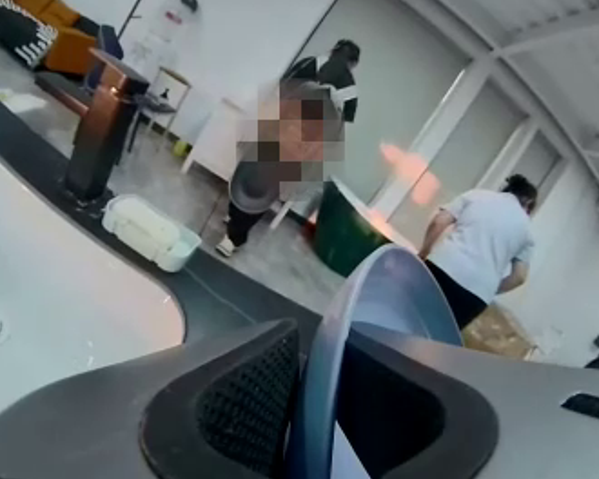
1. How far back from the lens is pixel 324,305? Reply in plain English.
The camera depth at pixel 324,305 is 1.91 m.
2. I want to know how far the small white dish seen at 147,233 is from pixel 396,104. Reply in plain English.
The vector from the small white dish seen at 147,233 to pixel 396,104 has a length of 2.85 m.
3. Give me the range from the camera to the small white dish seen at 147,233. Reply in plain English.
The distance between the lens and the small white dish seen at 147,233 is 0.31 m.
4. Find the distance between pixel 343,189 and the camera. Reply in plain English.
The distance from the camera to pixel 343,189 is 2.38 m.
5. How much is the distance from pixel 516,164 to pixel 169,160? Reply in plain English.
The direct distance between pixel 516,164 and pixel 169,160 works out to 3.86 m.
6. Depth estimate for pixel 126,254, please. Reply in plain English.
Measured from the camera, pixel 126,254 is 0.30 m away.
7. How far back from the lens is pixel 516,164? Reply in plain English.
Pixel 516,164 is at a depth of 2.76 m.
8. Distance of pixel 166,240 from the lens? Reply in plain English.
Pixel 166,240 appears at a camera distance of 0.32 m.
